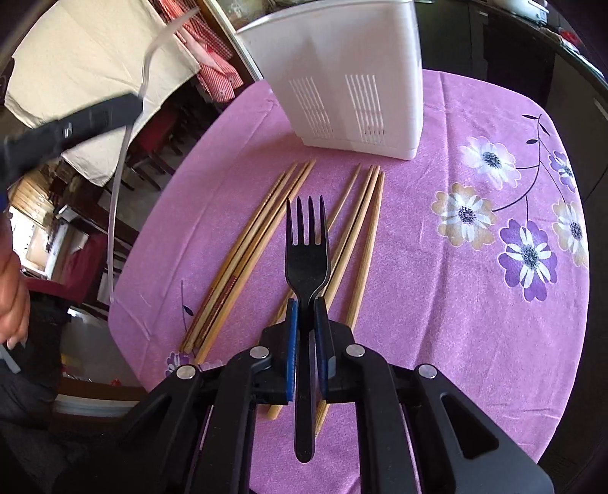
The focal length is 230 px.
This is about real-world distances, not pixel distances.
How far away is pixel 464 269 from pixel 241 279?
0.18m

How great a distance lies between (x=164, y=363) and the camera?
20.0 cm

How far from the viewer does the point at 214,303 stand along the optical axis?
0.667 ft

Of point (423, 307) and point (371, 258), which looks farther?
point (371, 258)

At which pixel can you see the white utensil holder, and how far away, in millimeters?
(342,72), 131 millimeters

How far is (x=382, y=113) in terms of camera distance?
15.2 cm

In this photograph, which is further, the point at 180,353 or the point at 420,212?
the point at 180,353

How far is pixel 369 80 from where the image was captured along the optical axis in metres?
0.13

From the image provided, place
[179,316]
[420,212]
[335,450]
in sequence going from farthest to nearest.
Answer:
1. [179,316]
2. [420,212]
3. [335,450]

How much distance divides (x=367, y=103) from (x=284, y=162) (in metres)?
0.12

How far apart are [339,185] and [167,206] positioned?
0.845ft

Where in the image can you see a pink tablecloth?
[437,303]

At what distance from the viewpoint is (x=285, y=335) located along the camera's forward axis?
0.09m

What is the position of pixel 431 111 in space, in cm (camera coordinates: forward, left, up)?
(20.7, -15.1, 16.2)

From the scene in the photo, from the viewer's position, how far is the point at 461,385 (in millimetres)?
110

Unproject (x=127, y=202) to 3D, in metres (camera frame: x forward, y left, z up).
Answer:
(2.027, 1.930, 0.532)

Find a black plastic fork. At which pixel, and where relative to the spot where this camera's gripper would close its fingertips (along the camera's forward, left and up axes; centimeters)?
(306, 262), offset (0.5, -0.2, 3.0)

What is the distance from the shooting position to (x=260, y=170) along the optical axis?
258 mm

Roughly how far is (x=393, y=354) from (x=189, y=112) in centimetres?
223.8

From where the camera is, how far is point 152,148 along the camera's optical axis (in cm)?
126.8
